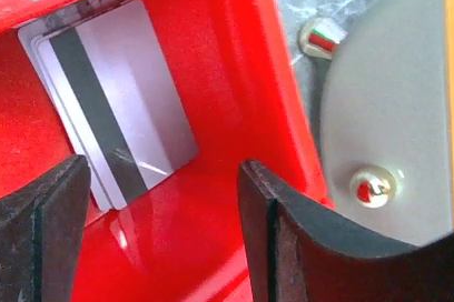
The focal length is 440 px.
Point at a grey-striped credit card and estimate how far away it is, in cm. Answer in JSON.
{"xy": [100, 66], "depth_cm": 19.4}
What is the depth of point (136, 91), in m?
0.205
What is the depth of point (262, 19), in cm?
14.7
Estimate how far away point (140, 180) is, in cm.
21.2
